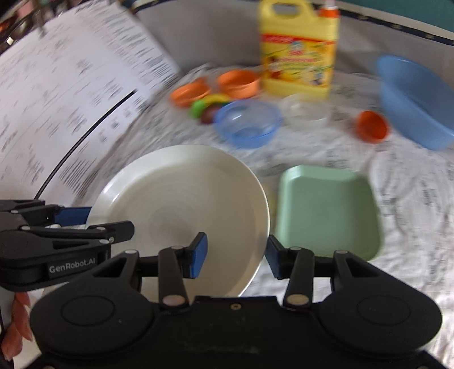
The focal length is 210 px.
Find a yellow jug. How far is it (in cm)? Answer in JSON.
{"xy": [298, 54], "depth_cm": 33.4}
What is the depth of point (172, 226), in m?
0.178
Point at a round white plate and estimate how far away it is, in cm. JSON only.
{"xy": [182, 216], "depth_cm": 18.1}
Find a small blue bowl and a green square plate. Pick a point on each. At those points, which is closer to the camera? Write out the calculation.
Small blue bowl: pixel (248, 122), depth ≈ 38.3 cm
Green square plate: pixel (326, 210), depth ≈ 26.7 cm
Comparison: 26.7 < 38.3
Closer to the camera: green square plate
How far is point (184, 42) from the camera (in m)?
0.548
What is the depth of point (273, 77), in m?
0.400
